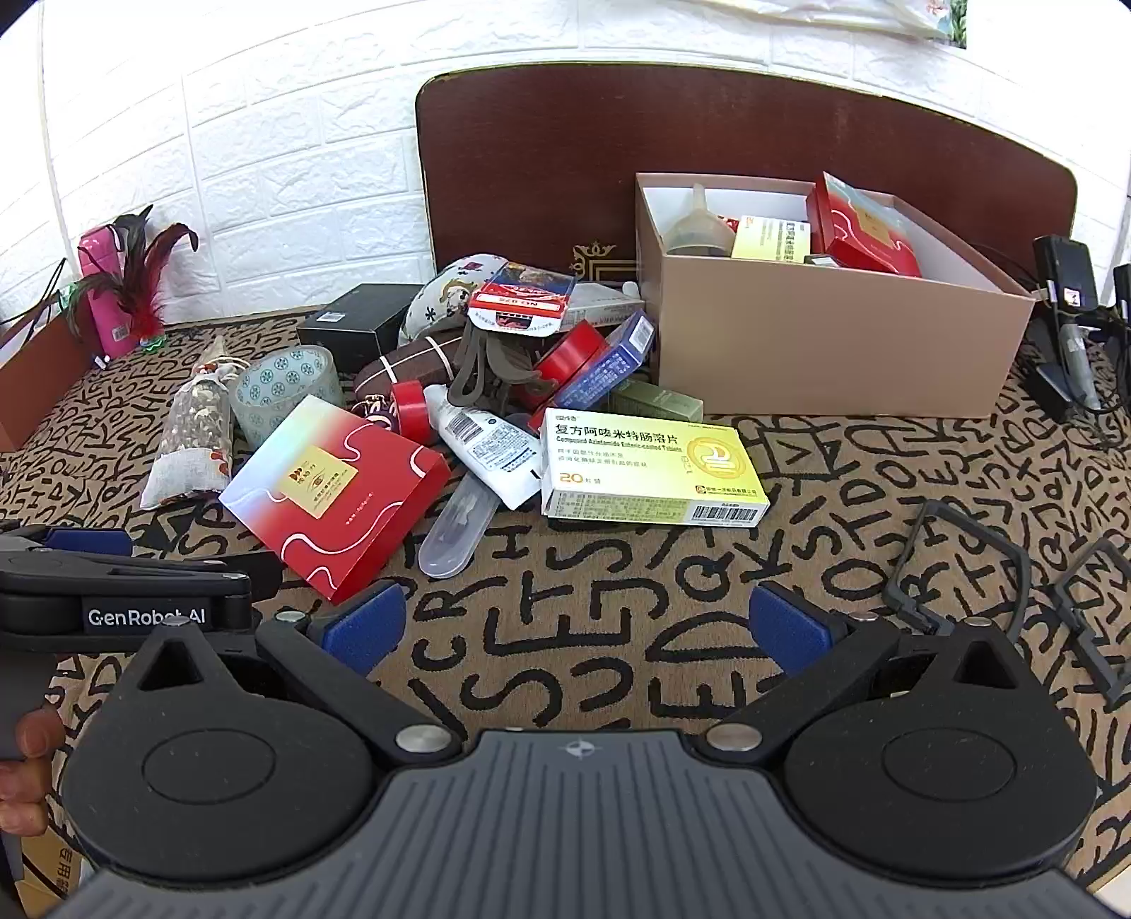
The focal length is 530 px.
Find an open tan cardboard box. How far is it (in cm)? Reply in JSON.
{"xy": [835, 339], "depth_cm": 32.5}
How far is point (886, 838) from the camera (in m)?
0.035
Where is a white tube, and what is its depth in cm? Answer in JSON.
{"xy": [488, 441], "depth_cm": 32.3}
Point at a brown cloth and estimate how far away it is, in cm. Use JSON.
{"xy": [607, 636], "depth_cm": 23.8}
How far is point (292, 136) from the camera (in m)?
0.469
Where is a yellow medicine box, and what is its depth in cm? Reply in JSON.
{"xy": [651, 469], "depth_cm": 28.1}
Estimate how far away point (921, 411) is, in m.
0.361
